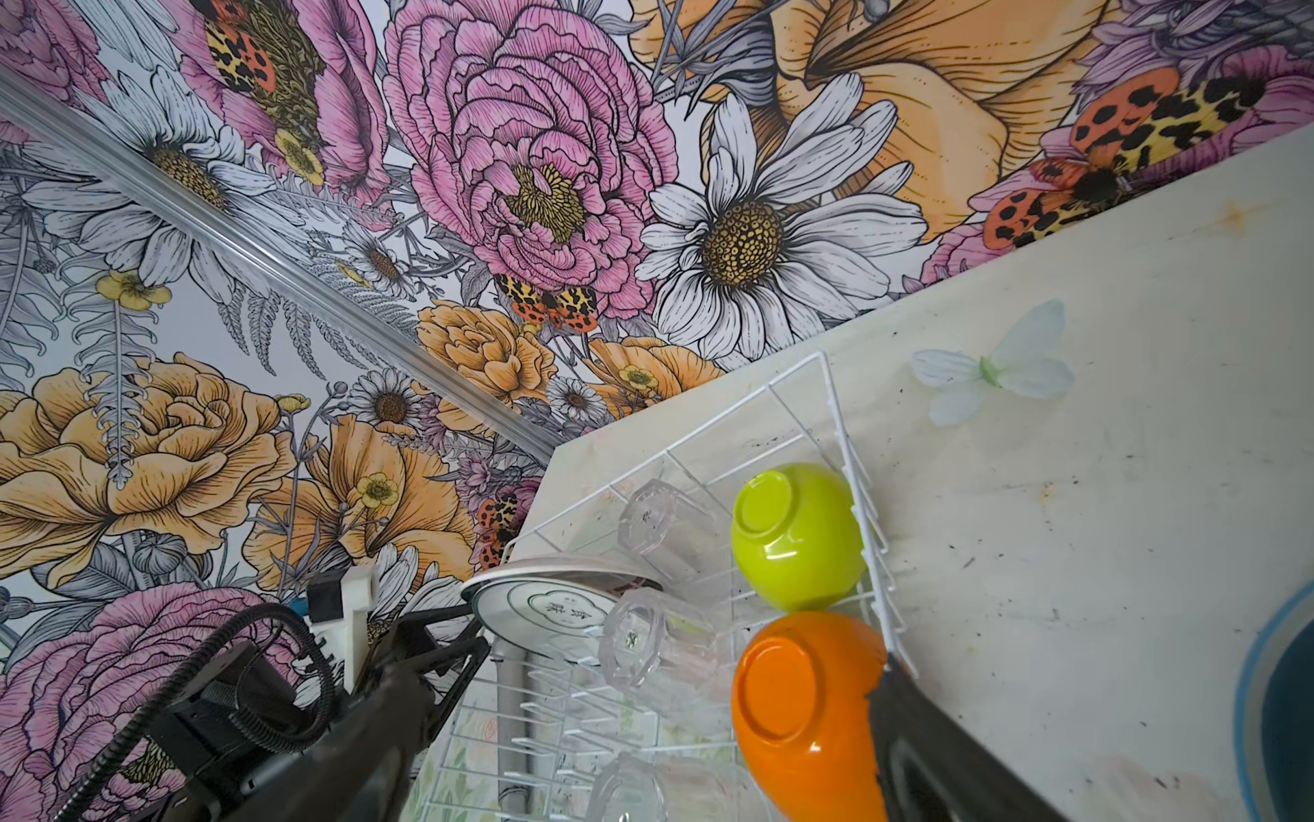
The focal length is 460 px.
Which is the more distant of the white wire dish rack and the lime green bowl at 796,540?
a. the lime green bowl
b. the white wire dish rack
b. the white wire dish rack

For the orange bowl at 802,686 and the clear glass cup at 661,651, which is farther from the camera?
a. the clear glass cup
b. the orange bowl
a. the clear glass cup

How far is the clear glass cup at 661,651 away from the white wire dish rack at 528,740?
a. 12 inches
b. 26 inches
a. 12 inches

